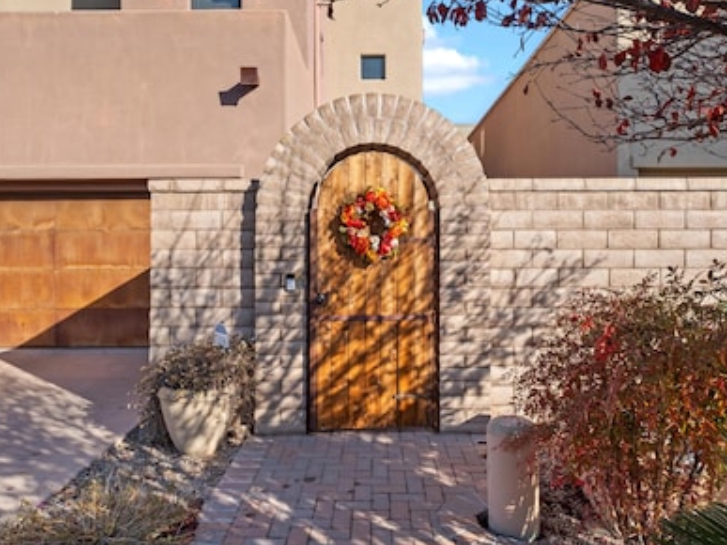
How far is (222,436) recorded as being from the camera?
5954 mm

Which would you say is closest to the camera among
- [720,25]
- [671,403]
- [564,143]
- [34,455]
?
[720,25]

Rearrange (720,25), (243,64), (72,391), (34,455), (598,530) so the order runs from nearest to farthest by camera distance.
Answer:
(720,25), (598,530), (34,455), (72,391), (243,64)

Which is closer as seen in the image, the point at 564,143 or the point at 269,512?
the point at 269,512

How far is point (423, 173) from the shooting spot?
6278 millimetres

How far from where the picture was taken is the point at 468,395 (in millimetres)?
6215

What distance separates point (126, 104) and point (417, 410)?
6929mm

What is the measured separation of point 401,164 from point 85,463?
384cm

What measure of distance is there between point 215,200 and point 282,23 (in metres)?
4.94

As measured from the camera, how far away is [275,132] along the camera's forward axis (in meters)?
10.0

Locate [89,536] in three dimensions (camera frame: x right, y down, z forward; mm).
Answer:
(-1439, 1381, 3446)

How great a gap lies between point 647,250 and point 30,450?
6026mm

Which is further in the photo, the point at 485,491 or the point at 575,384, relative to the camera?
the point at 485,491

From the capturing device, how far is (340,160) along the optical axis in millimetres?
6283

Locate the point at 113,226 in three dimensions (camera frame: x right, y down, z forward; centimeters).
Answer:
(-403, -75, 1047)

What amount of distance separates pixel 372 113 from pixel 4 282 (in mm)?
7470

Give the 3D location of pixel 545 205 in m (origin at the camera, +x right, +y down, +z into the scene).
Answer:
(1.79, -0.66, 6.39)

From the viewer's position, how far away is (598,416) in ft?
10.7

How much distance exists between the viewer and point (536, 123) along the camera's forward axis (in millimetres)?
15811

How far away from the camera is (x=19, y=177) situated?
10.1 meters

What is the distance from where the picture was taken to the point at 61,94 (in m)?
10.1

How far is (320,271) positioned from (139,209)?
5379mm

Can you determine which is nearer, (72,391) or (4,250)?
(72,391)
